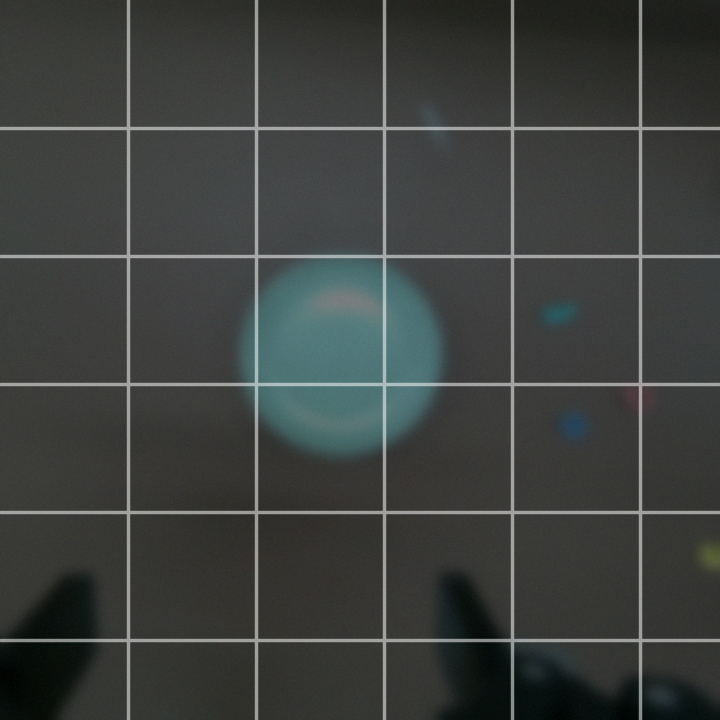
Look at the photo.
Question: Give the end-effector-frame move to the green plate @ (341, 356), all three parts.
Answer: About 4.7 centimetres right, 3.5 centimetres up and 43.5 centimetres forward.

